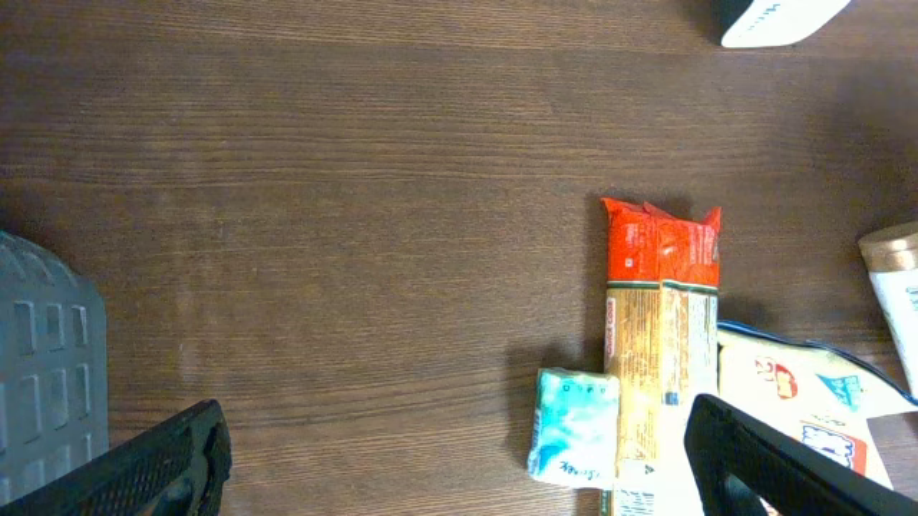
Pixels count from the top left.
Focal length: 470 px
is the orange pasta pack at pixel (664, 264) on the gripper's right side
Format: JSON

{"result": true}

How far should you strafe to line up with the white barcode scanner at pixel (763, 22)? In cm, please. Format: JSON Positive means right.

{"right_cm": 24.3}

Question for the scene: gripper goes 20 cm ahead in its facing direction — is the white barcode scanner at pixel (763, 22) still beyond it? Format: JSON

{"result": true}

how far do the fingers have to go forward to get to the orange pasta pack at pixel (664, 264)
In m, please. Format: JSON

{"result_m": 0.225}

